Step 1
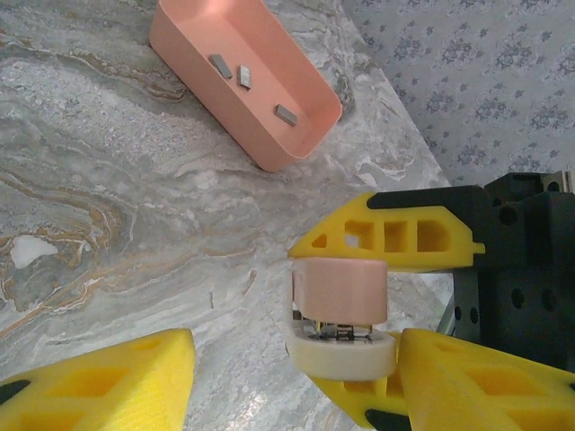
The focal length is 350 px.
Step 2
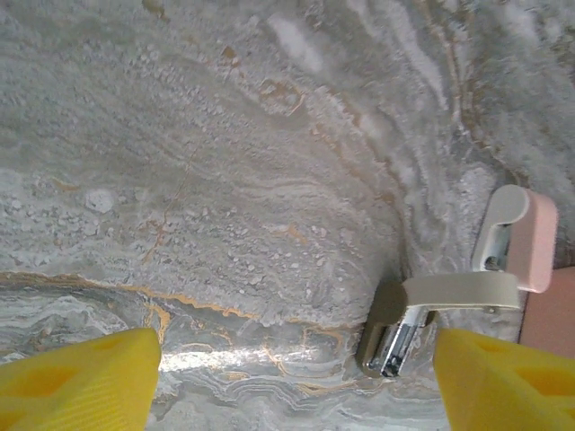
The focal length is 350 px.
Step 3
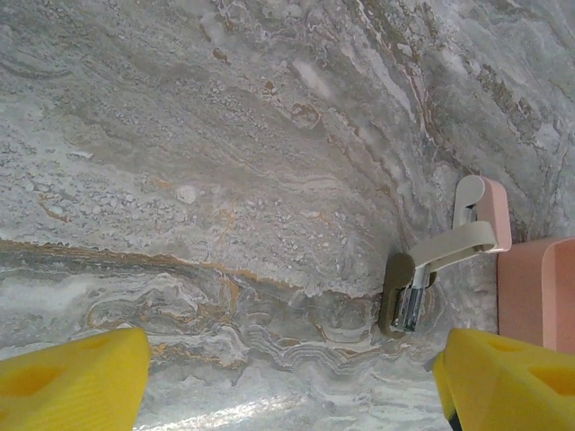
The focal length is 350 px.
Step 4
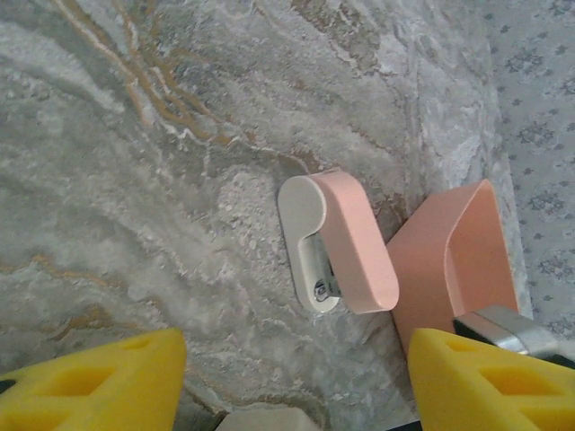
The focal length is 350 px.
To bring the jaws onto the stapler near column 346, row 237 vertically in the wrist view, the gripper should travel 0.2 centimeters up.
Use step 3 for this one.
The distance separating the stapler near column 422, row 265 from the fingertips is 18.0 centimeters.
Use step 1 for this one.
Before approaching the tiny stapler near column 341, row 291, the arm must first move 1.1 centimeters right and 1.7 centimeters up.
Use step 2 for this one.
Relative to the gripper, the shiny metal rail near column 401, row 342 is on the right.
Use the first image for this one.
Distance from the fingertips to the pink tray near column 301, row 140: 32.0 centimeters.
